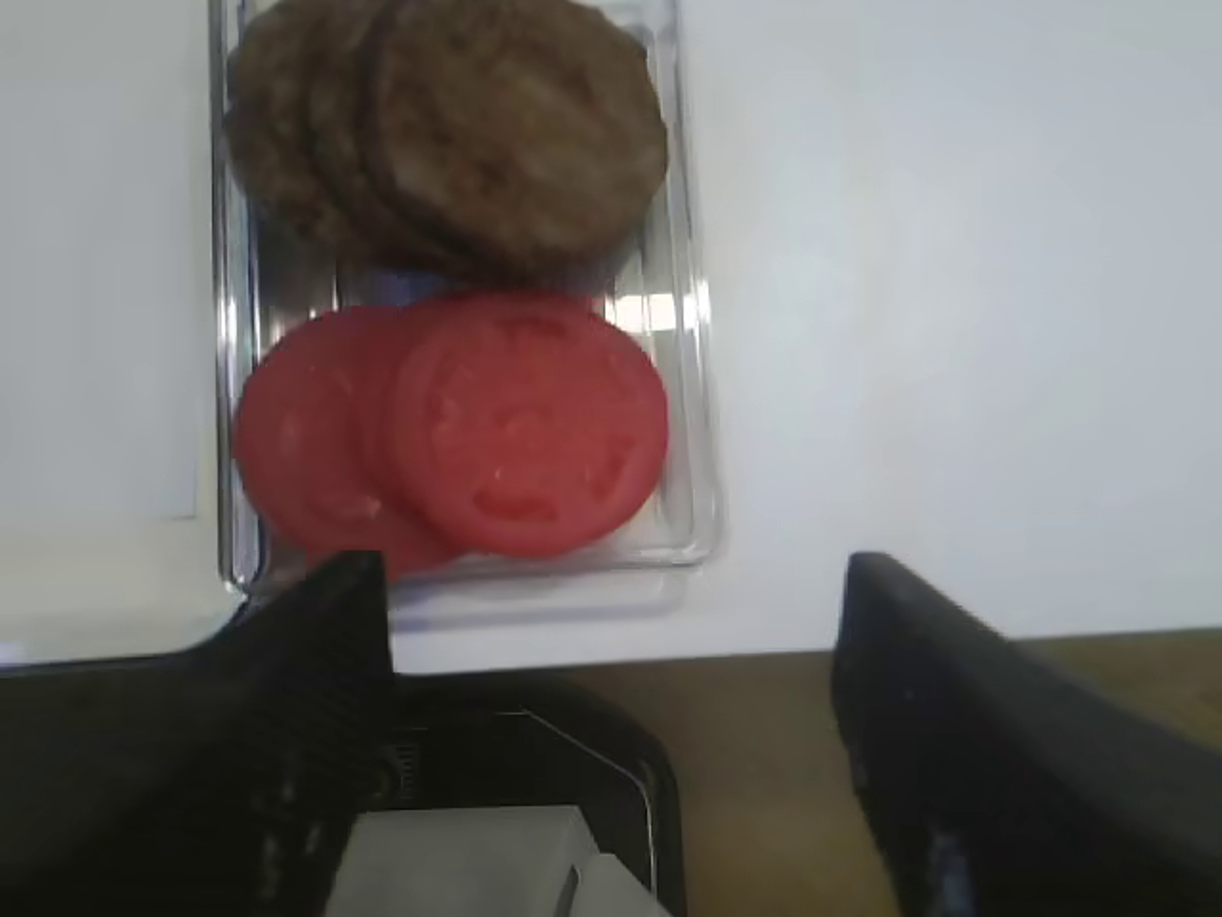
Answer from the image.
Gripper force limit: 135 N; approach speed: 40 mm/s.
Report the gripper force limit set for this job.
The gripper force limit is 135 N.
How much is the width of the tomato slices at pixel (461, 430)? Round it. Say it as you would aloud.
three inches
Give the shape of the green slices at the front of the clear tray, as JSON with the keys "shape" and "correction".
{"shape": "round", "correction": "The slices at the front of the clear tray are red, not green."}
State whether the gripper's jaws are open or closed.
The gripper's jaws are open.
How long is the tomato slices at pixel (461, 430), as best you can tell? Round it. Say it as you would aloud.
five inches
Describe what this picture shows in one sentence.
A gripper's two dark fingers reach toward a white surface where a clear tray holds round brown patties and red tomato slices.
